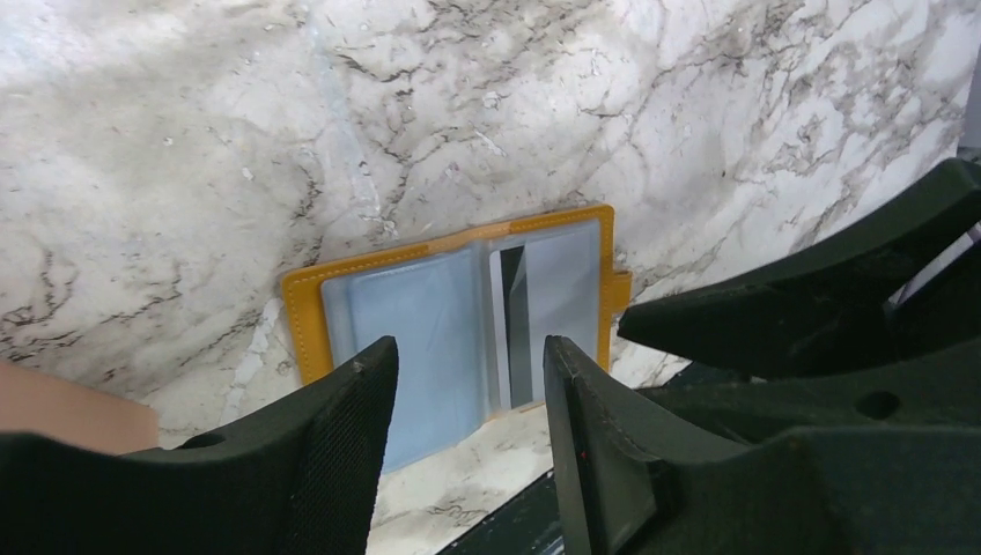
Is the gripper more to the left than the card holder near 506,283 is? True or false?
true
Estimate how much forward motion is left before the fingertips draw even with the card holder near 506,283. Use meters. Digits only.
0.064
